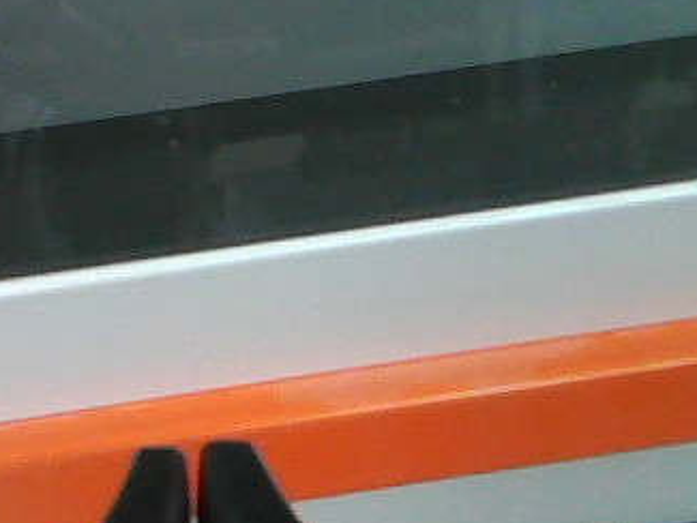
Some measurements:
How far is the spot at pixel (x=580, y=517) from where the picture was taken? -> 31.1 cm
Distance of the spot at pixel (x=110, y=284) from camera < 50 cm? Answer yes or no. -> yes
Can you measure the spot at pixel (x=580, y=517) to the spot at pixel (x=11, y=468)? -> 15.8 cm
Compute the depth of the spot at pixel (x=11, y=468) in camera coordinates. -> 25.0 cm
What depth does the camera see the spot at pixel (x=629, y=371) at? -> 27.7 cm
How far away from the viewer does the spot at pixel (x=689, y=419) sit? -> 28.1 cm
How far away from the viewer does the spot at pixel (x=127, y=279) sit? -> 26.0 cm
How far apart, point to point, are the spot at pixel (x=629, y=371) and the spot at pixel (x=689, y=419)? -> 2.0 cm
